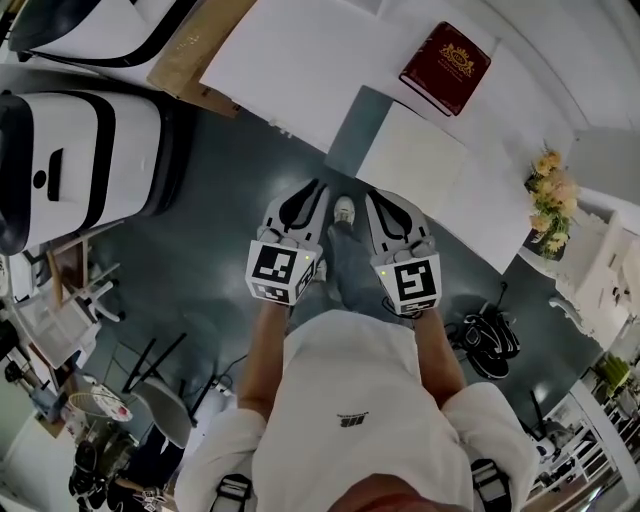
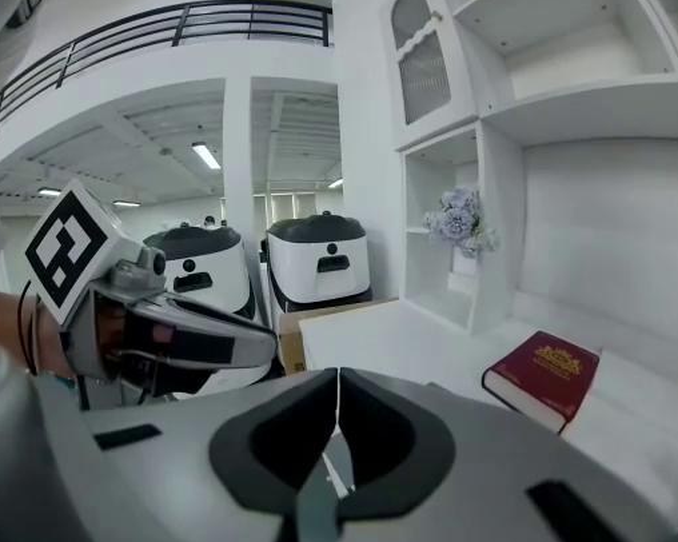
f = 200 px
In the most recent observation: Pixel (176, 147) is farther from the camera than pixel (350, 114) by 1.2m.
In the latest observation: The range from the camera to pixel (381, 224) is 1.2m.
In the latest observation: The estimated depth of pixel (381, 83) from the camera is 0.9m.
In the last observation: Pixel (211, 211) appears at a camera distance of 5.0m.
